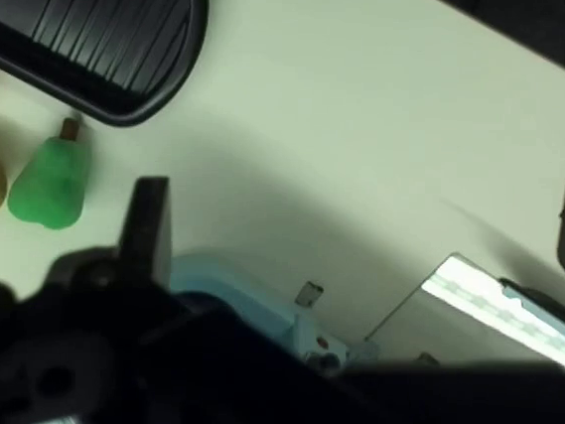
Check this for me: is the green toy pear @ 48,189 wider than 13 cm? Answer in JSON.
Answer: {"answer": false}
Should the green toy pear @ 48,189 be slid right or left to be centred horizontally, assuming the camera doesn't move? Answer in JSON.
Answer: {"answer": "right"}
